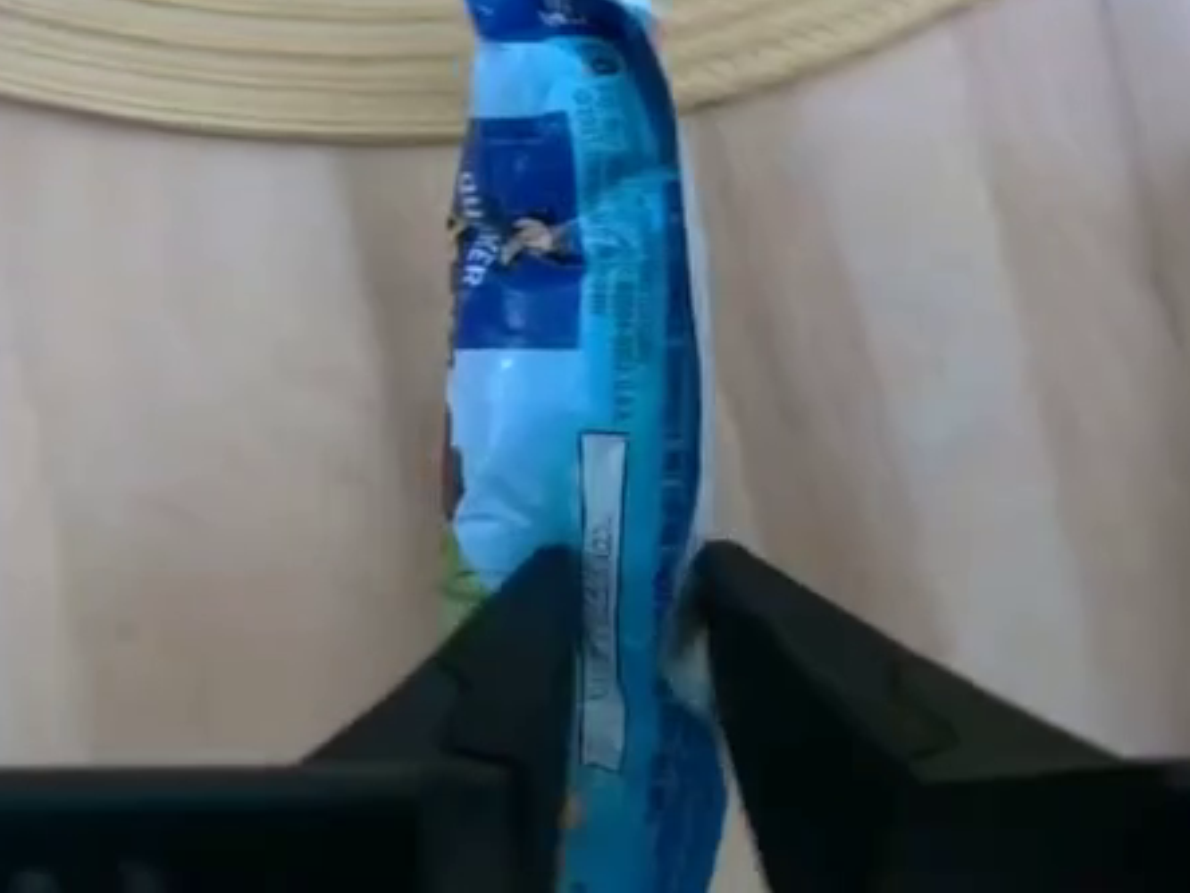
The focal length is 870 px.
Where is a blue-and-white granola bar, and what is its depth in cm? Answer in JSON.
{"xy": [558, 304], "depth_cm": 9.2}
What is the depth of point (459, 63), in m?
0.118
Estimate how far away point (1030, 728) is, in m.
0.062
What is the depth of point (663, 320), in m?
0.093
